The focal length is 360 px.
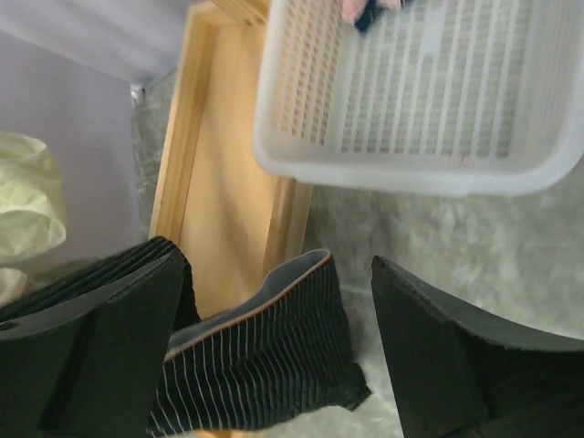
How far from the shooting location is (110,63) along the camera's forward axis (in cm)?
63.8

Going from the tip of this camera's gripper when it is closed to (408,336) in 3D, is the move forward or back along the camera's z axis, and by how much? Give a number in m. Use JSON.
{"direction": "back", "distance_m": 0.046}

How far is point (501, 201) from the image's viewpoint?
1.057 ft

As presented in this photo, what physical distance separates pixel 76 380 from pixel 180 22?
62.5 centimetres

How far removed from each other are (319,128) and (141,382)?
0.342 m

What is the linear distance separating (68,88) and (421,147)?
1.926ft

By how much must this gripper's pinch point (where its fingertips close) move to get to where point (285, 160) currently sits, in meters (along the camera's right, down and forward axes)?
(0.001, -0.077, 0.196)

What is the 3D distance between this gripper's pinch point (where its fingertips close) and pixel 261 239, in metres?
0.318

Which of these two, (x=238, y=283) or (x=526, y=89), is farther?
(x=238, y=283)

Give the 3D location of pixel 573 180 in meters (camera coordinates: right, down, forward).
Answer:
(0.235, -0.034, 0.294)

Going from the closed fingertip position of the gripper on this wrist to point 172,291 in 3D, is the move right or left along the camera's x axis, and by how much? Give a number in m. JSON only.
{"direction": "left", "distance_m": 0.039}

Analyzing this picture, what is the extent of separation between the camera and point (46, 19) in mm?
531

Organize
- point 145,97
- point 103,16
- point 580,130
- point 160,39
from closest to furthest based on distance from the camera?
point 580,130, point 103,16, point 160,39, point 145,97

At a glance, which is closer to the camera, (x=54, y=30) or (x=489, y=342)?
(x=489, y=342)

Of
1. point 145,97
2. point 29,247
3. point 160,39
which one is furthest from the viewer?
point 145,97

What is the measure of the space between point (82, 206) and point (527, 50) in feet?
2.033

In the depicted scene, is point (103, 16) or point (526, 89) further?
point (103, 16)

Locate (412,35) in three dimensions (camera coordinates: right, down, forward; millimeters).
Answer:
(129, -196, 373)

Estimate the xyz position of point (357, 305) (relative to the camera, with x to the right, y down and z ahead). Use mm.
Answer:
(73, 92, 392)

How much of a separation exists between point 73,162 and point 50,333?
61.2 cm

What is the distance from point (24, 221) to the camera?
44.3 cm

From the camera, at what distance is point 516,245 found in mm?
313

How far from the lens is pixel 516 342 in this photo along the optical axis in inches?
2.51

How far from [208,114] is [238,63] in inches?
3.45

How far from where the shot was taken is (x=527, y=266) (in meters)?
0.307

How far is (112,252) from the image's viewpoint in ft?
1.930

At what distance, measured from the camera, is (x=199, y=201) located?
54.2 centimetres
